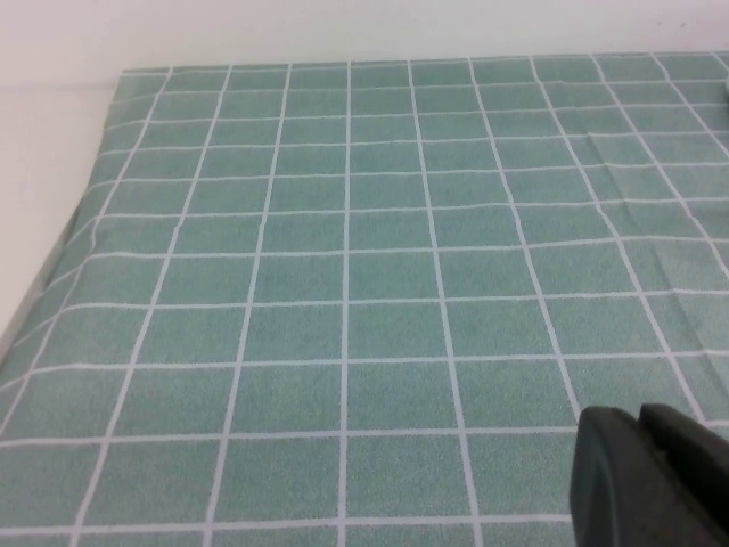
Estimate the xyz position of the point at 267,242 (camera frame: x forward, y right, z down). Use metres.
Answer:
(0.376, -0.054, -0.021)

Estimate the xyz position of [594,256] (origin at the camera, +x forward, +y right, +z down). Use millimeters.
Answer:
(359, 117, -12)

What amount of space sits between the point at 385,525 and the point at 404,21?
16.37 inches

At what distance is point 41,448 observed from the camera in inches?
10.76

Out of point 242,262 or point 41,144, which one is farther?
point 41,144

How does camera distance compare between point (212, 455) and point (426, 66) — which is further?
point (426, 66)

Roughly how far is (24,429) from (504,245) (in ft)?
0.79

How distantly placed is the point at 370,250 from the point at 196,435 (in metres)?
0.14

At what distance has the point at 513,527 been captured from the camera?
0.24 m

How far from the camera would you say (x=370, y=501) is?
0.826 feet

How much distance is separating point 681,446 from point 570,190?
32.7 centimetres

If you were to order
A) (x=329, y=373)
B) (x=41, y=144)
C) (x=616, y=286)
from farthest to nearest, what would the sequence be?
(x=41, y=144)
(x=616, y=286)
(x=329, y=373)

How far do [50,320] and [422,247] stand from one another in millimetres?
189

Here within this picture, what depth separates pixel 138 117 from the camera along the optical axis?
49.3 cm

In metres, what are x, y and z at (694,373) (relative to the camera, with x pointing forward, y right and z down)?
(0.297, 0.139, 0.039)

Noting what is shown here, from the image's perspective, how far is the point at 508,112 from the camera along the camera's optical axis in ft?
1.60

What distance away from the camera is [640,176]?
0.42m

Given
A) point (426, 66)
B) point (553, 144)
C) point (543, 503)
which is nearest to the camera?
point (543, 503)

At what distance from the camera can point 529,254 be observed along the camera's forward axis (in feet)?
1.19

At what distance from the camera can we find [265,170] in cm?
43.4

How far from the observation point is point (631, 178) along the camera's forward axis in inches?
16.42

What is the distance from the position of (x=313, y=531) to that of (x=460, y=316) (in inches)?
4.98

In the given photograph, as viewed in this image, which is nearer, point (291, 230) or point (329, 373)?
point (329, 373)
